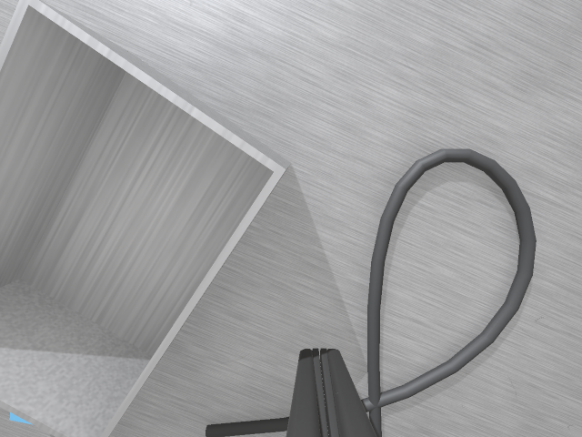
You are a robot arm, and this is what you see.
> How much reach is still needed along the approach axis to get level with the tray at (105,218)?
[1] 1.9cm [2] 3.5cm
1
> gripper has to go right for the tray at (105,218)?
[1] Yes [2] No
2
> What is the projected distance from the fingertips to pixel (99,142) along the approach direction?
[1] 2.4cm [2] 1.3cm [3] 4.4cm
1
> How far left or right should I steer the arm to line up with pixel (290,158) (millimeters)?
11mm left.
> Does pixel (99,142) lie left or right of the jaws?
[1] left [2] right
1
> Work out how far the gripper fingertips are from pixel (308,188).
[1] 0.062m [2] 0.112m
1
